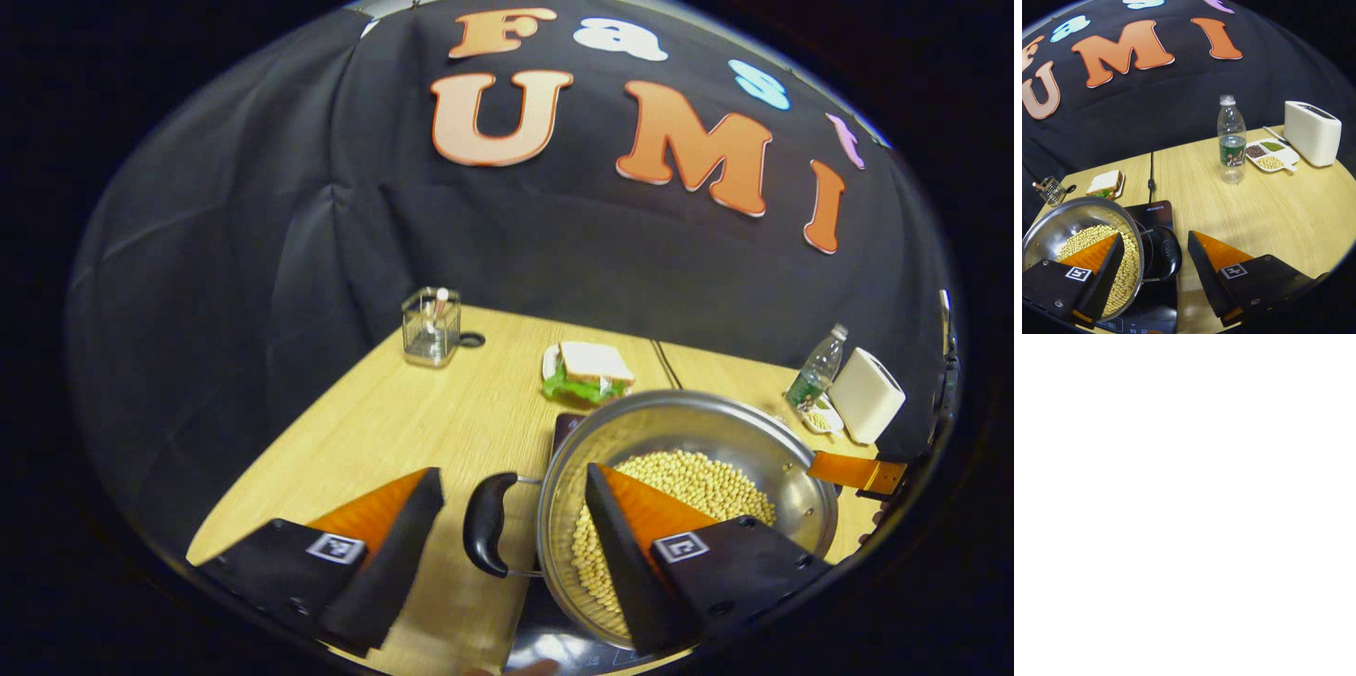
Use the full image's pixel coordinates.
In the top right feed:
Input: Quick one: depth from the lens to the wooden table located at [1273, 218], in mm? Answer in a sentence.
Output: Looking through the camera, the wooden table located at [1273, 218] is about 249 mm away.
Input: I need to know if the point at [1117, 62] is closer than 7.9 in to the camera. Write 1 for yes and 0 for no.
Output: 0
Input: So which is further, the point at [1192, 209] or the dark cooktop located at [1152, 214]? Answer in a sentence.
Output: Of the point at [1192, 209] and the dark cooktop located at [1152, 214], the one sitting further away is the point at [1192, 209].
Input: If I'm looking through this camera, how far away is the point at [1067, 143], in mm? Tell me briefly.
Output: The depth of the point at [1067, 143] is 549 mm.
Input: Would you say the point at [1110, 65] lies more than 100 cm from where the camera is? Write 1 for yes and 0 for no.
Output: 0
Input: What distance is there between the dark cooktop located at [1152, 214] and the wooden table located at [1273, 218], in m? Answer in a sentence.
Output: The Euclidean distance from the dark cooktop located at [1152, 214] to the wooden table located at [1273, 218] measures 0.244 m.
